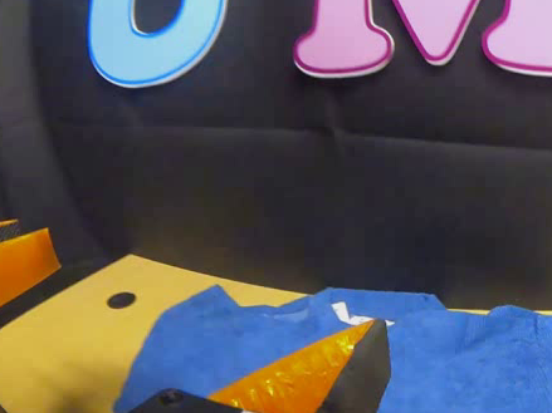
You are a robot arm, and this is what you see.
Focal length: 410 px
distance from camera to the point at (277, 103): 45.5 cm
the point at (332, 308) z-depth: 49.7 cm
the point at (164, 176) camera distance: 61.1 cm
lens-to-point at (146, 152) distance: 61.1 cm
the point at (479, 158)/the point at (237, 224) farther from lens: the point at (237, 224)
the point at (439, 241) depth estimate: 42.4 cm
